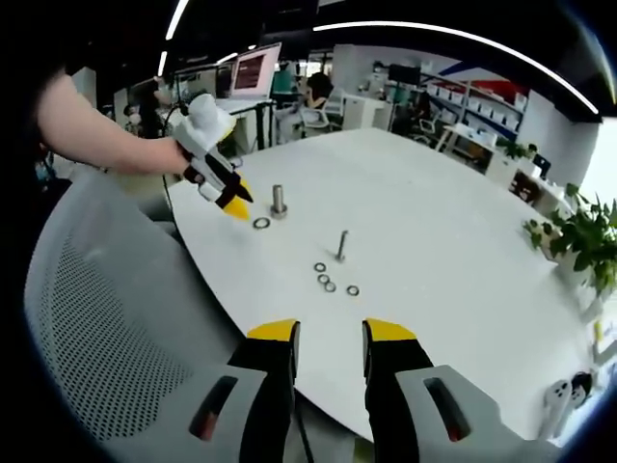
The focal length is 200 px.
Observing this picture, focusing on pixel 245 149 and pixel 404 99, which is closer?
pixel 245 149

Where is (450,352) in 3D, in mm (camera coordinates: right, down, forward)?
(181, 173, 209)

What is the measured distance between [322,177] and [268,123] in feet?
6.000

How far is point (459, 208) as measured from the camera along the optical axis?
1.629ft

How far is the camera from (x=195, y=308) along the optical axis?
0.234 meters

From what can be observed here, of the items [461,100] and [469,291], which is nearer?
[469,291]

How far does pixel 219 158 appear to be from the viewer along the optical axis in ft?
0.950

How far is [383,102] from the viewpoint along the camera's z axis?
3.125 metres

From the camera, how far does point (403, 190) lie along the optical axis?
0.530 meters

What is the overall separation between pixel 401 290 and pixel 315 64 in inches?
228.84

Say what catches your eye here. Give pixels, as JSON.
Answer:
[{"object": "grey mesh chair", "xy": [116, 338]}]

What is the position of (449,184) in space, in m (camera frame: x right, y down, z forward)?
(0.450, -0.164, 0.612)

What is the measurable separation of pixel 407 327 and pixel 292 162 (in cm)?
54.8

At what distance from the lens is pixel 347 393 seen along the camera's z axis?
0.582 ft

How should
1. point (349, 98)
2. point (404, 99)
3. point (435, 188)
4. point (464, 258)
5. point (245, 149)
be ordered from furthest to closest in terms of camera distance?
point (404, 99)
point (349, 98)
point (245, 149)
point (435, 188)
point (464, 258)

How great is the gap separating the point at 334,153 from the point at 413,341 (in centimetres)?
69.5

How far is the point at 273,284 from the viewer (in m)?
0.286

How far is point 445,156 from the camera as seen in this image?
35.02 inches
